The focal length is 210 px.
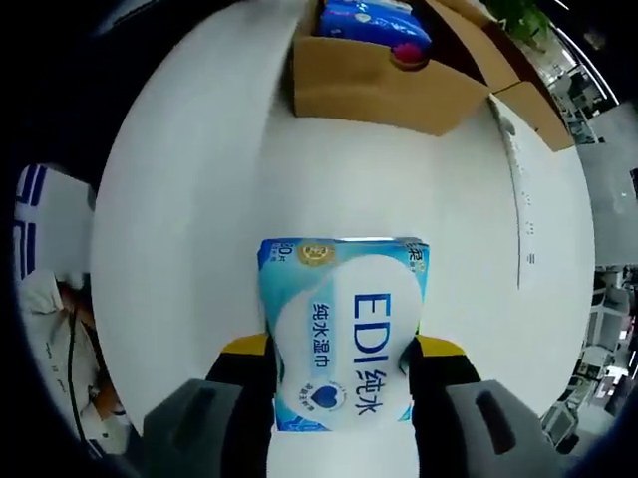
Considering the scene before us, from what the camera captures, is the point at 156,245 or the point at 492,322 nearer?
the point at 156,245

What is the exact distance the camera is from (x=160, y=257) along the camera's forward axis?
14.7 cm

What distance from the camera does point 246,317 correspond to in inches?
6.02

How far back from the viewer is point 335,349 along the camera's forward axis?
92mm

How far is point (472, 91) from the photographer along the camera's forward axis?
0.10 meters

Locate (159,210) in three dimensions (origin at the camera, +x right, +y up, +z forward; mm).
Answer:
(-165, 32, 150)

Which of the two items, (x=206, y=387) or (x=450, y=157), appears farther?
(x=450, y=157)

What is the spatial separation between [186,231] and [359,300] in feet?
0.51

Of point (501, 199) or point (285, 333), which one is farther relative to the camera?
point (501, 199)

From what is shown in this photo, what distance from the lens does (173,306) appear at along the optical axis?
145 mm

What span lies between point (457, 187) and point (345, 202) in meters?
0.12

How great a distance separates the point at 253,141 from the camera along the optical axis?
16.5 cm

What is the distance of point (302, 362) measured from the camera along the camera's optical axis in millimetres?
91

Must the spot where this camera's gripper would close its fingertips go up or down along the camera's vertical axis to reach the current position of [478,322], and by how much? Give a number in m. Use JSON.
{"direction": "down", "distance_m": 0.029}

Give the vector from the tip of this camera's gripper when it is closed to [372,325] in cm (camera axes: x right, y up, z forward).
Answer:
(0.8, 1.6, -3.3)

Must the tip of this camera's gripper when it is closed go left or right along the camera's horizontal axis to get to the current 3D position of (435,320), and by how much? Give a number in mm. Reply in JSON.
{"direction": "right", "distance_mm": 84}

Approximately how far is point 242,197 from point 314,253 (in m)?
0.09

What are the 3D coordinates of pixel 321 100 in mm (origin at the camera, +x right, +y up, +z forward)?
(-9, 118, 143)

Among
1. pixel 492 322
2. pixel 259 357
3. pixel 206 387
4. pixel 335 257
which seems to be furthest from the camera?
pixel 492 322

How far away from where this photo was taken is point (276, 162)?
0.542ft

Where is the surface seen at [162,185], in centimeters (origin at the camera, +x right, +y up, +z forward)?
(-16.7, 5.7, 15.2)

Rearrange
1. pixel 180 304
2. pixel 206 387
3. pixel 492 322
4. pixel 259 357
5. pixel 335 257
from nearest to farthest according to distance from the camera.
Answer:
pixel 206 387
pixel 259 357
pixel 335 257
pixel 180 304
pixel 492 322

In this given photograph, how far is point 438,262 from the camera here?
0.567 ft

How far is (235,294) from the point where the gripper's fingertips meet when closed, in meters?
0.09

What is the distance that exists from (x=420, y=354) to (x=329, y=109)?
0.19m

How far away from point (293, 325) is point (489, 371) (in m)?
0.26

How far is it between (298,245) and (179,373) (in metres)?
0.19
